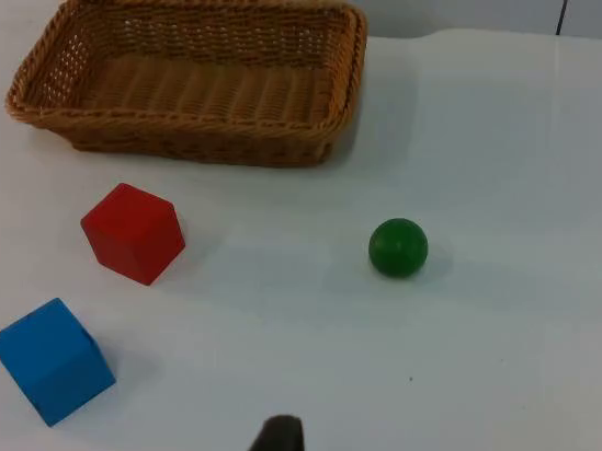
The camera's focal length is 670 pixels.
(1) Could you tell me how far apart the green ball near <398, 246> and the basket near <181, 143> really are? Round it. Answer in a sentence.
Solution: The real-world distance between the green ball and the basket is approximately 9 inches.
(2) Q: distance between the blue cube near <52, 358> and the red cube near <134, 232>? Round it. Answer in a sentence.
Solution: distance from the blue cube near <52, 358> to the red cube near <134, 232> is roughly 4 inches
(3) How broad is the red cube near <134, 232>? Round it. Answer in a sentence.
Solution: From the image, the width of the red cube near <134, 232> is estimated at 3 inches.
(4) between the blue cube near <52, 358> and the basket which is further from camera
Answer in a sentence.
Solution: Measured from the camera, the farther of the blue cube near <52, 358> and the basket is the basket.
